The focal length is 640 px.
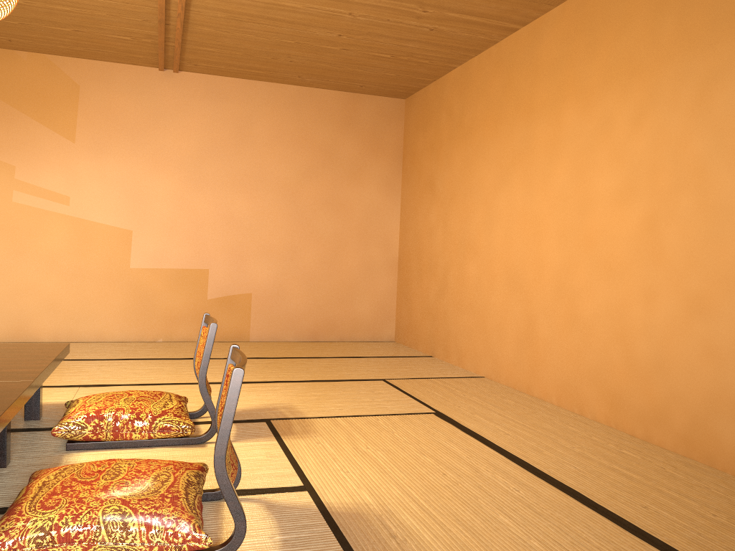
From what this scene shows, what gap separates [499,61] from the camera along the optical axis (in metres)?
4.70

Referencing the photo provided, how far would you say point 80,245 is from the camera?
566cm

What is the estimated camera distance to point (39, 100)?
18.0ft

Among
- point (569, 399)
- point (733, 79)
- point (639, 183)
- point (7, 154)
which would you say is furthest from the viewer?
point (7, 154)

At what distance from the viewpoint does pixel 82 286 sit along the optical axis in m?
5.68

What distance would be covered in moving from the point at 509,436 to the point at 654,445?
2.30ft

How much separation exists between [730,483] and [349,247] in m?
4.34

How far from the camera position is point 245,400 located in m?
3.70

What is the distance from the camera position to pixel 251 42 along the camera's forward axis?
4965mm

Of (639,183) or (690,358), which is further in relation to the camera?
(639,183)

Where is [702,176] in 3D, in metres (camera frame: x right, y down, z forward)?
(1.53, -0.51, 2.91)

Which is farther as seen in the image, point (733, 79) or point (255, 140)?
point (255, 140)

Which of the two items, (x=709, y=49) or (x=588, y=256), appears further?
(x=588, y=256)

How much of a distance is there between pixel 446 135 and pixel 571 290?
2268 millimetres

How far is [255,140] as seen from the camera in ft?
20.0

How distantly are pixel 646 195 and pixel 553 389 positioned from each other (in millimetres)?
1344

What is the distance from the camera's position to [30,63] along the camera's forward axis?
546cm

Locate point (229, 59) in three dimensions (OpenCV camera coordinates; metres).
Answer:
(-1.18, -1.95, 5.44)

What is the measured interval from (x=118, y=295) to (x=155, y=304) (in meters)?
0.33

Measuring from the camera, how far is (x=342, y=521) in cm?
207

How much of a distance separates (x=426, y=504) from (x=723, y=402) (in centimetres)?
146

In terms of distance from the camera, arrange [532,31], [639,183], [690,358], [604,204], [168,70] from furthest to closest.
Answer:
[168,70]
[532,31]
[604,204]
[639,183]
[690,358]

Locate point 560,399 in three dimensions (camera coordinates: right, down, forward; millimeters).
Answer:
(1182, 683, 3888)
